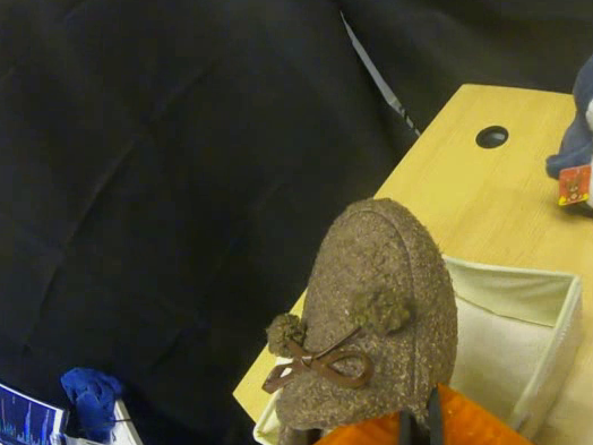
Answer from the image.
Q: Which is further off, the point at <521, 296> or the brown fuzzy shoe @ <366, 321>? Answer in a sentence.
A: That's the point at <521, 296>.
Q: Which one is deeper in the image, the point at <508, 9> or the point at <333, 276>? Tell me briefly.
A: The point at <508, 9>, I'd say.
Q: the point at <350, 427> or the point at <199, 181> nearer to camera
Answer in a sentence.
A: The point at <350, 427> is nearer the lens.
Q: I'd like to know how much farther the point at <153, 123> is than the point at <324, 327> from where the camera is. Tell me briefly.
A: About 58.6 centimetres further away.
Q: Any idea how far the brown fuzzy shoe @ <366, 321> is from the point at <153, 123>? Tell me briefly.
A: Best guess: 74.3 centimetres.
